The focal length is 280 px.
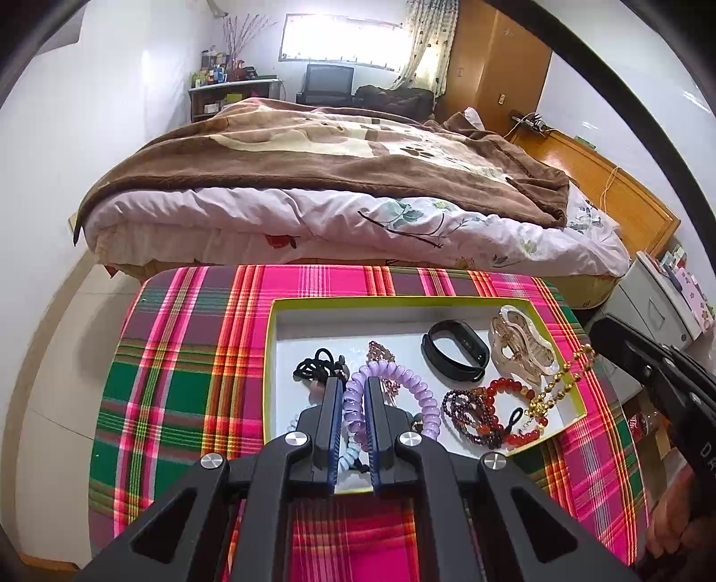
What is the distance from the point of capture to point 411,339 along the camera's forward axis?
0.26 metres

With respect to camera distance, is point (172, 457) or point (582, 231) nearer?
point (172, 457)

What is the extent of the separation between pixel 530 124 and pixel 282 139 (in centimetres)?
176.7

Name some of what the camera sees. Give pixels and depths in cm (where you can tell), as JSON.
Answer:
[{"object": "grey printer", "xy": [658, 304]}, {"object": "bed", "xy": [340, 188], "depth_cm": 56.6}, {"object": "gold bead chain", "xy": [564, 381]}, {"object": "black band", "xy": [457, 352]}, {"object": "plaid tablecloth", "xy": [188, 358], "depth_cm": 20.6}, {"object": "purple spiral hair tie", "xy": [403, 381]}]

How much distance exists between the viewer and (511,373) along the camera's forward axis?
242 millimetres

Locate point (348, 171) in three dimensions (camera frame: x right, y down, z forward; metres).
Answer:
(-0.016, -0.362, 0.637)

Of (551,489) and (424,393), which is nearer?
(424,393)

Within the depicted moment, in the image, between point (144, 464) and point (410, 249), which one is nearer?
point (144, 464)

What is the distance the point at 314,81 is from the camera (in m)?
1.78

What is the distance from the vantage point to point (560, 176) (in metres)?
0.93

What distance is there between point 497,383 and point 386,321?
122 millimetres

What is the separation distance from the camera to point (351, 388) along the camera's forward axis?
0.13 m

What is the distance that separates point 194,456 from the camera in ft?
0.51

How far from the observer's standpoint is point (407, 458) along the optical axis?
0.07 meters

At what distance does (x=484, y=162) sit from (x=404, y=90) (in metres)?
1.41

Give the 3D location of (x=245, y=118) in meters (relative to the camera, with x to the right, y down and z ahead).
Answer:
(-0.400, -0.715, 0.765)

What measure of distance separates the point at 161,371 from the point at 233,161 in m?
0.61

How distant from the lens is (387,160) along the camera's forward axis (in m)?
0.74
